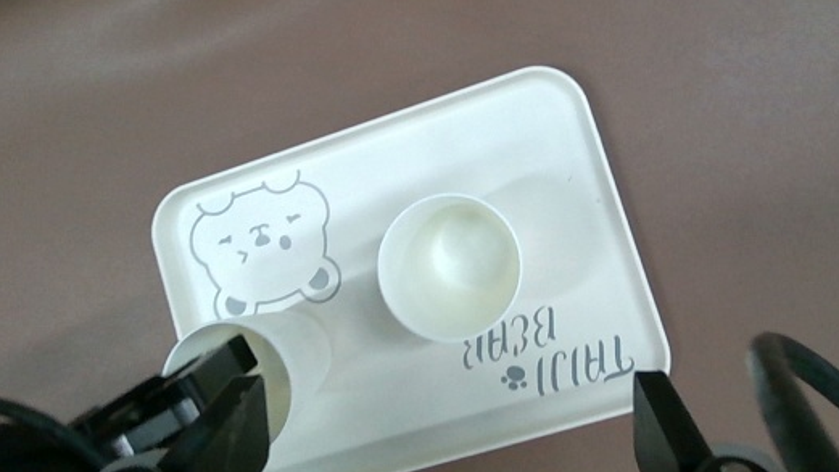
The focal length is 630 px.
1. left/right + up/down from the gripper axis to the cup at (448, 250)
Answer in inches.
0.5 in to the left, then 1.2 in down
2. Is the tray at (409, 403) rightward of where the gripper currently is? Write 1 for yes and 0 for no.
0
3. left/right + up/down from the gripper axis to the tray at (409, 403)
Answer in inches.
1.5 in to the left, then 5.1 in down
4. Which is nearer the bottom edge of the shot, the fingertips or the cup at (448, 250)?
the fingertips
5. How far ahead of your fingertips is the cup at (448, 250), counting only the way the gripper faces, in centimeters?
23.9 cm
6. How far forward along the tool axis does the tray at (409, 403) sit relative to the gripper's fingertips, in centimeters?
22.7 cm
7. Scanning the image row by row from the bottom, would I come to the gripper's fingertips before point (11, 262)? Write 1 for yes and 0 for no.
1
